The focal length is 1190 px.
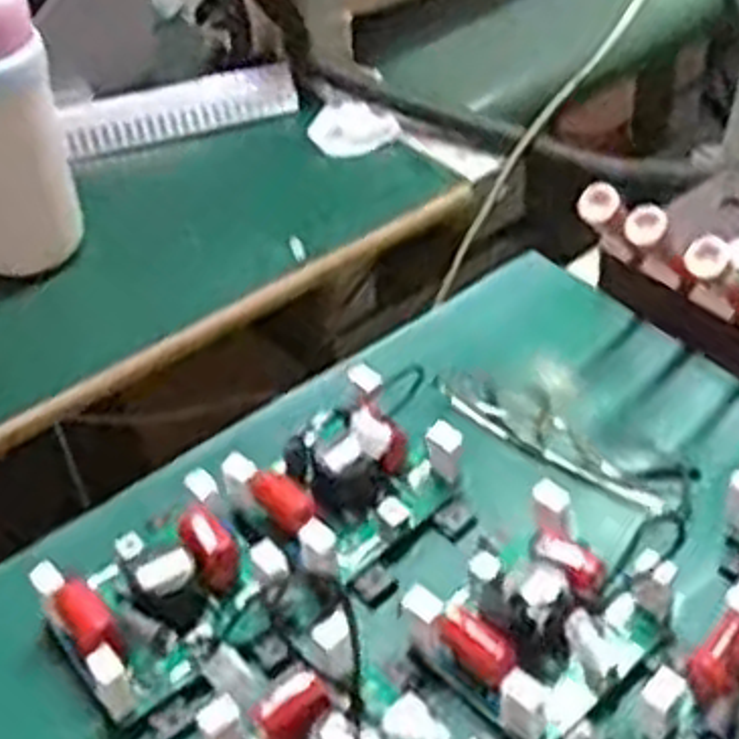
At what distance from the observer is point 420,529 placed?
529 millimetres

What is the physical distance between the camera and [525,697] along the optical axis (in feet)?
1.440

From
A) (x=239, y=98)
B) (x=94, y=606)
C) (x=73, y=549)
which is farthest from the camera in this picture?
(x=239, y=98)

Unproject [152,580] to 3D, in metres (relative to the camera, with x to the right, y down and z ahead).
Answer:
(-0.086, 0.083, 0.485)

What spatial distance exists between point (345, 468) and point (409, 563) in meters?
0.048

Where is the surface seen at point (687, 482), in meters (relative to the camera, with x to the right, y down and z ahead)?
(0.141, 0.049, 0.541)

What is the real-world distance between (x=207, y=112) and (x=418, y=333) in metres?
0.313

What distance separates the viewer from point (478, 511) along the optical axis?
539 mm

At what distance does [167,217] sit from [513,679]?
0.415 metres

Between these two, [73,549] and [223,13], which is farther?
[223,13]

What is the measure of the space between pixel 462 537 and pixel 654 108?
0.802 m

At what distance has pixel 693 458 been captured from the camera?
0.553m

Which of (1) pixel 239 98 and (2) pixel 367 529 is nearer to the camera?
(2) pixel 367 529

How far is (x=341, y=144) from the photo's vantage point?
2.650ft

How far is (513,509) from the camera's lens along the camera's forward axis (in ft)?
1.775

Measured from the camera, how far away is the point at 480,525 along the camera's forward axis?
535mm

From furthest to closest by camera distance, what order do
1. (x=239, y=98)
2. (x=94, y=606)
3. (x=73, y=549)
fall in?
(x=239, y=98) > (x=73, y=549) > (x=94, y=606)

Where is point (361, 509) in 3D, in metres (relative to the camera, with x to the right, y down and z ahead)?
(-0.004, 0.059, 0.526)

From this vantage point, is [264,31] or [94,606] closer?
[94,606]

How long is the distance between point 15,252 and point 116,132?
154mm

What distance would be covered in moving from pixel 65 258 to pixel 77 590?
11.25 inches

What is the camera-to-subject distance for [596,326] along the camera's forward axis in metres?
0.625

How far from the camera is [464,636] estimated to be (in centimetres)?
47.9
